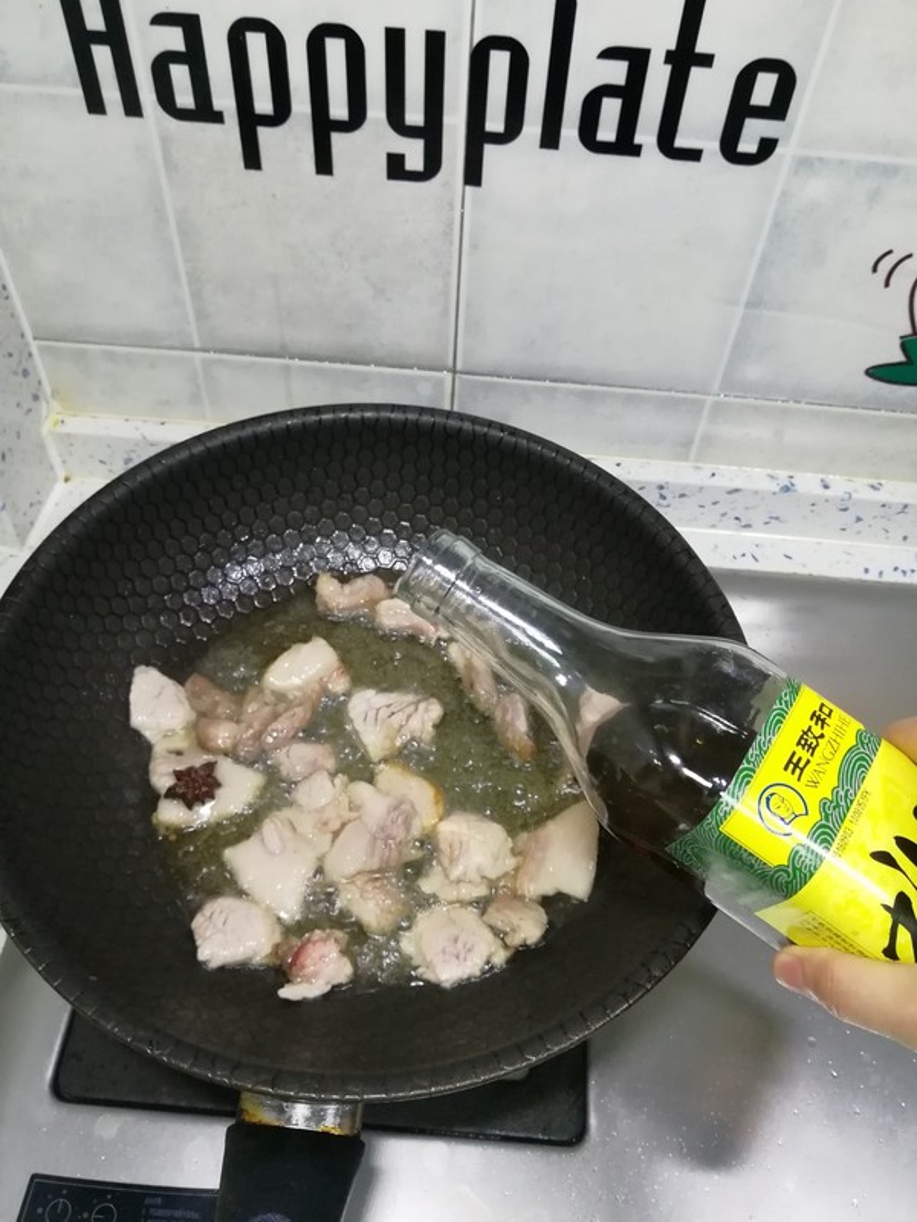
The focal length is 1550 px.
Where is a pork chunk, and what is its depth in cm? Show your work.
Position in the image: (451, 946)
Edge pixels: (401, 941), (508, 950)
Span in the image = √((508 - 401)² + (950 - 941)²) = 107 px
Physical span ≈ 4.3 cm
Depth = focal length · physical span / span in the image = 1550 · 4.3 / 107 = 62.3 cm
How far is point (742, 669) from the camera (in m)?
0.596
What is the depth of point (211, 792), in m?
0.655
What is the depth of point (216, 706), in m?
0.687
